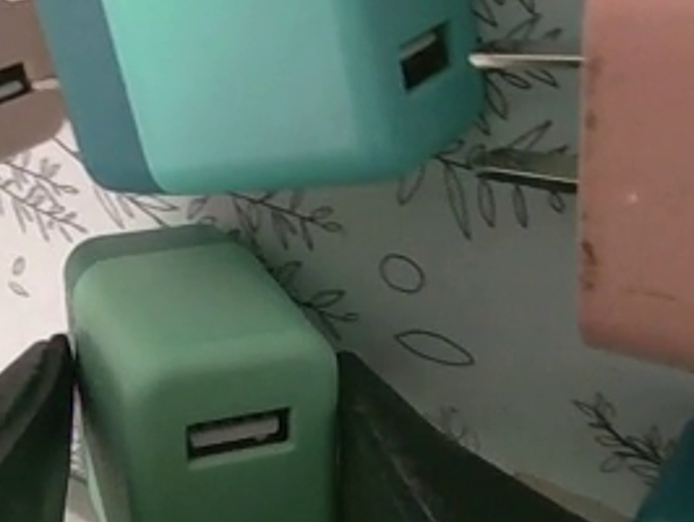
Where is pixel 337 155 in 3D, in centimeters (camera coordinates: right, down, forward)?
(-0.1, -1.1, 10.7)

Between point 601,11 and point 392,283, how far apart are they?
0.064 metres

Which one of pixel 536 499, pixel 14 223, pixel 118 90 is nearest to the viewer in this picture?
pixel 536 499

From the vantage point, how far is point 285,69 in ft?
0.344

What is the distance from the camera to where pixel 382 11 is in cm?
10.2

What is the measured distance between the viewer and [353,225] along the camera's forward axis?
0.142 metres

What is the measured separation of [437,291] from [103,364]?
4.5 cm

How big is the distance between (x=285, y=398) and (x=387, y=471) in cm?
2.4

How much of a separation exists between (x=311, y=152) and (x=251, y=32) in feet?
0.046

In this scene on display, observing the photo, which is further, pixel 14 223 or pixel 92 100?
pixel 14 223

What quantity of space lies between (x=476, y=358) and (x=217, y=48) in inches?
2.24

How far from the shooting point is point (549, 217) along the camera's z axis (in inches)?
4.96

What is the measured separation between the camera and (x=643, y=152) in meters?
0.087

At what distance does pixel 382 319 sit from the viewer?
5.76 inches

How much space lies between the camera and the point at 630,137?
0.087 meters

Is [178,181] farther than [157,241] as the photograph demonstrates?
No

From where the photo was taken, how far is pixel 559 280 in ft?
0.423

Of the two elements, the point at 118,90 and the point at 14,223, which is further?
the point at 14,223

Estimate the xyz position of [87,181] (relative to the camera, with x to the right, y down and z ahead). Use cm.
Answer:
(-4.4, -1.4, 17.0)

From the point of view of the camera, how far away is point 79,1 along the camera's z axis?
4.52 inches

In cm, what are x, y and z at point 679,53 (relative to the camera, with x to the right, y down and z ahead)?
(2.5, -1.6, 8.3)

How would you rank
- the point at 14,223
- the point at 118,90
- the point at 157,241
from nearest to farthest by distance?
1. the point at 118,90
2. the point at 157,241
3. the point at 14,223
